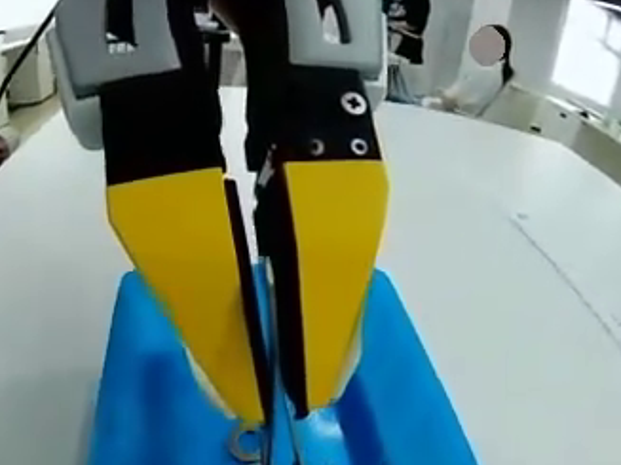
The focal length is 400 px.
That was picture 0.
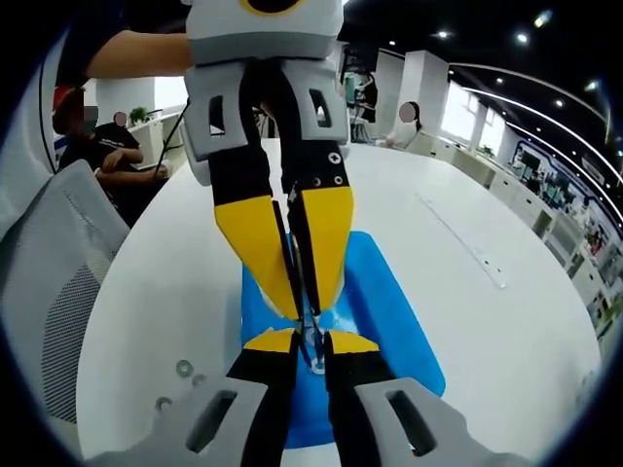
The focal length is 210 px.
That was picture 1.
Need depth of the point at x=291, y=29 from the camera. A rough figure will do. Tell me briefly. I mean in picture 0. 0.08 m.
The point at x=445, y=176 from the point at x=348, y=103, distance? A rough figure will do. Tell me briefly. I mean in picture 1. 1.40 m or so.
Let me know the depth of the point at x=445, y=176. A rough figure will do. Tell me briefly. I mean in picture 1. The point at x=445, y=176 sits about 0.65 m away.
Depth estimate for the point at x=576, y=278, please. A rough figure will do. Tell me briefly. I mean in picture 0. Approximately 0.33 m.
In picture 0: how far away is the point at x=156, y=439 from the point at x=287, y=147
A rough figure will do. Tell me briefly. approx 0.13 m
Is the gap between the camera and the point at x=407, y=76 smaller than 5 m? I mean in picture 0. Yes
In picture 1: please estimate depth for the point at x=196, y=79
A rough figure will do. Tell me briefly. About 0.07 m from the camera.
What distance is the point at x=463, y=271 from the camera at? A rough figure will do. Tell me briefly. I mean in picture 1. I'd say 0.25 m.
